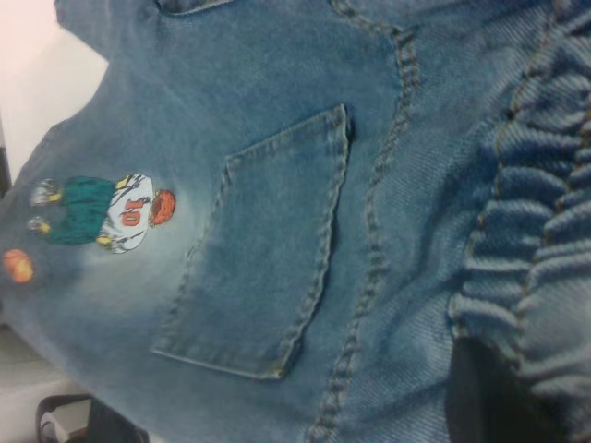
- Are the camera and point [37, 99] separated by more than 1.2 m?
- No.
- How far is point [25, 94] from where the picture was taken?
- 0.667 m.
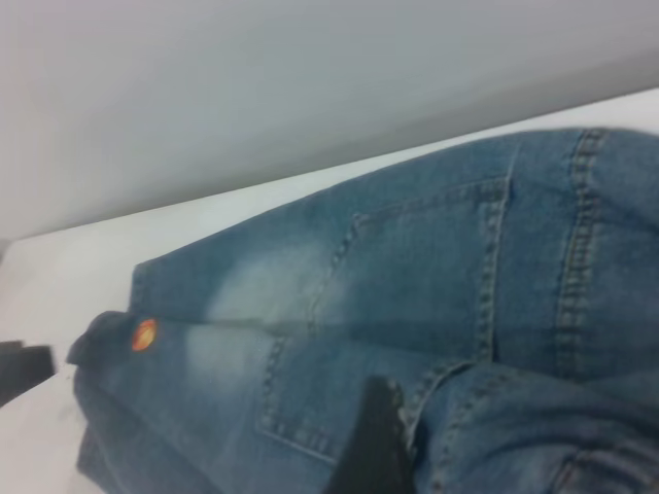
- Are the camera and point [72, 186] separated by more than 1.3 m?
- No.
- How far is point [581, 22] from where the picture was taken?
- 0.327 m.
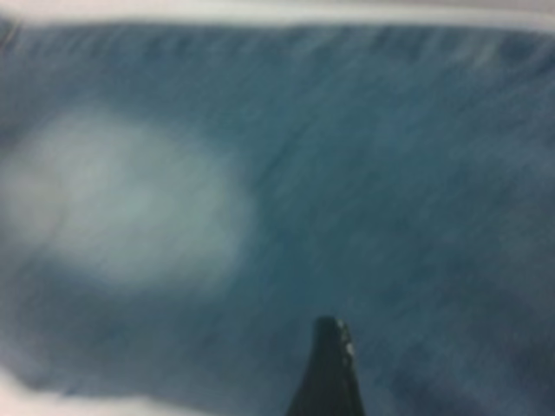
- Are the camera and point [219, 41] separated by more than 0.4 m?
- No.
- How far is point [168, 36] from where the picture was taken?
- 0.321 m.
